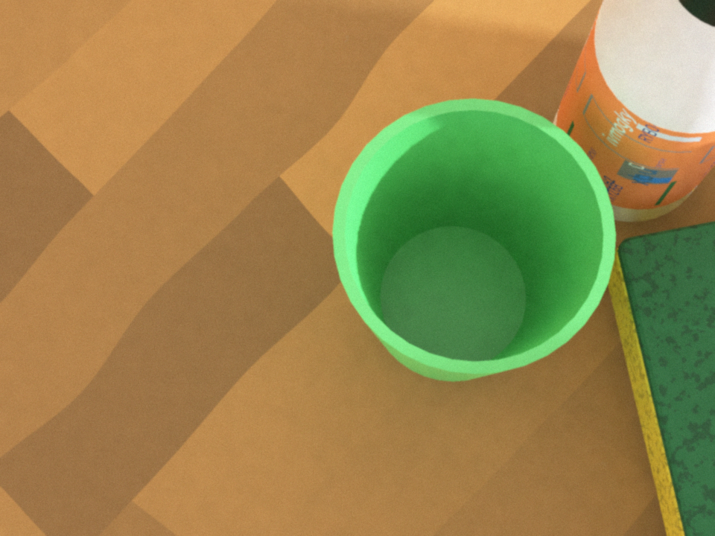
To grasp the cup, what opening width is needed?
6.9 cm

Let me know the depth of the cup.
48.0 cm

